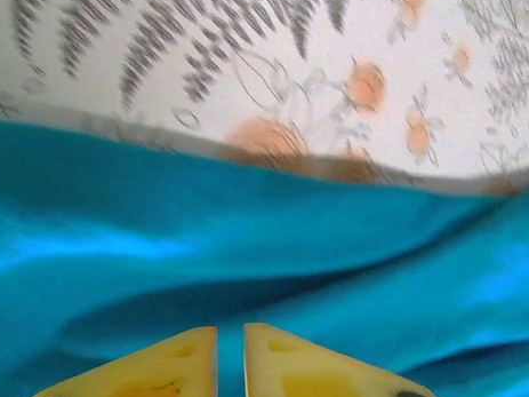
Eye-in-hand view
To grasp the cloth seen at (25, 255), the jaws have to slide left.
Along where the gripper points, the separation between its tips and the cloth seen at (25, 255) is 3 cm.
